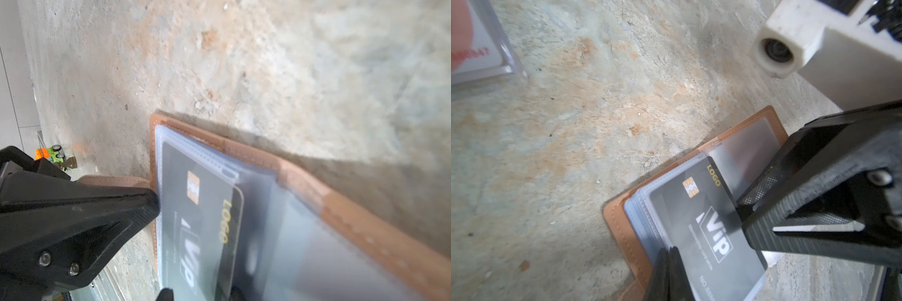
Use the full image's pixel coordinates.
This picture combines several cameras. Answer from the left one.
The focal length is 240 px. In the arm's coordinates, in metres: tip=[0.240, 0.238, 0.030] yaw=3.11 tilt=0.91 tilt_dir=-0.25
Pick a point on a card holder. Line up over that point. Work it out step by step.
Card holder: pixel (385, 238)
Going straight down, the gripper lands at: (222, 283)
Offset right in the image ≈ 0.048 m
Offset up in the image ≈ 0.044 m
Image right, in the arm's axes = (cos(yaw), sin(yaw)) = (cos(3.11), sin(3.11)) = (-1.000, 0.032)
Image up, in the arm's axes = (-sin(yaw), cos(yaw)) = (-0.032, -1.000)
Move = offset right · image right + offset up · image up = 0.048 · (-1.000, 0.032) + 0.044 · (-0.032, -1.000) = (-0.049, -0.042) m
Goal = tip + move = (0.240, 0.238) + (-0.049, -0.042) = (0.191, 0.196) m
Distance to move = √((-0.049)² + (-0.042)²) = 0.065 m
Lined up before the move (within 0.02 m)? 0.065 ≥ 0.02, so no
